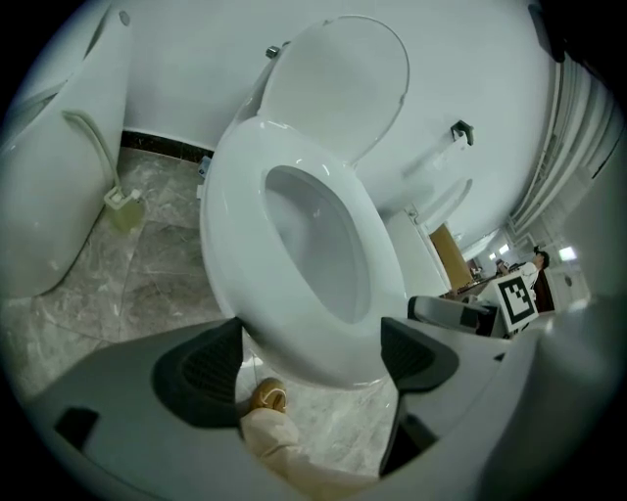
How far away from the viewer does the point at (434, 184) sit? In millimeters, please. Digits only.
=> 963
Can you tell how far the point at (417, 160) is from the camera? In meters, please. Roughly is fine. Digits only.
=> 0.77
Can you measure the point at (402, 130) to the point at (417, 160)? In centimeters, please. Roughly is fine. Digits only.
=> 28
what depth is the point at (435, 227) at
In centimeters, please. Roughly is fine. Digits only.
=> 101
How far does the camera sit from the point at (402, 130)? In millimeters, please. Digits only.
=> 594
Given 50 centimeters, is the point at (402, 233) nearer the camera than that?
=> No.
